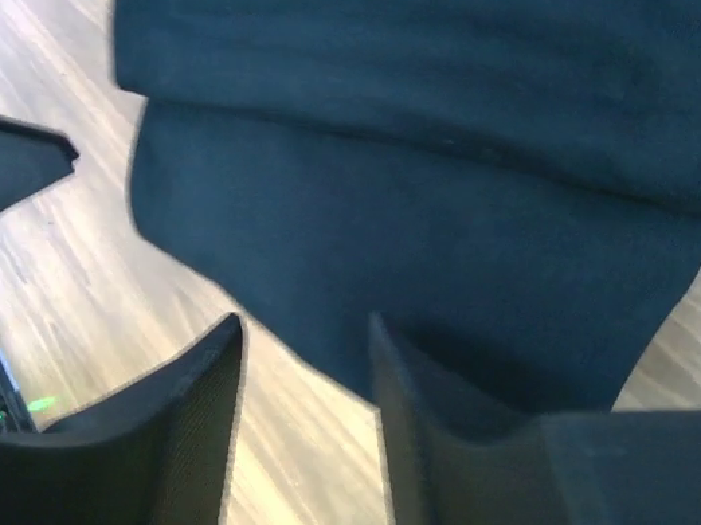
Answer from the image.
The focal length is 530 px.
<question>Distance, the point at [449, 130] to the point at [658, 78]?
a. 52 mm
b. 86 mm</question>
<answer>a</answer>
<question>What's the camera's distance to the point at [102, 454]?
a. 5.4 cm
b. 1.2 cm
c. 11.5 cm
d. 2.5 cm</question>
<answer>a</answer>
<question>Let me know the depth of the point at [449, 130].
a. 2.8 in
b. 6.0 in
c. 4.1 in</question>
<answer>b</answer>
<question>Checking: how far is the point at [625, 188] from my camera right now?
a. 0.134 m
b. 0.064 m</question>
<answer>a</answer>
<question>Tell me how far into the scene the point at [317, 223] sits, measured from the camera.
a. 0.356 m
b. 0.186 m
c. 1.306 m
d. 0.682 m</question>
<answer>b</answer>
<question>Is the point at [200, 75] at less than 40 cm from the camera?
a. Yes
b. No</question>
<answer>a</answer>
